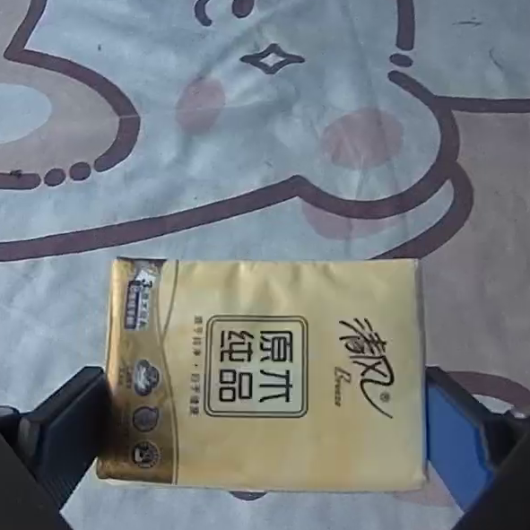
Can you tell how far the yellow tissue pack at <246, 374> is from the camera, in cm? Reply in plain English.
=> The estimated depth of the yellow tissue pack at <246, 374> from the camera is 13.8 centimetres.
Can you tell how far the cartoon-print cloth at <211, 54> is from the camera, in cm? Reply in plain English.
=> The estimated depth of the cartoon-print cloth at <211, 54> from the camera is 40.5 centimetres.
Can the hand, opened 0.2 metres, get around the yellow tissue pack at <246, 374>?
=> yep
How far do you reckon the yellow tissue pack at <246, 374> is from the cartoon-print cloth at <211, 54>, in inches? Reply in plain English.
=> The distance from the yellow tissue pack at <246, 374> to the cartoon-print cloth at <211, 54> is 11.8 inches.
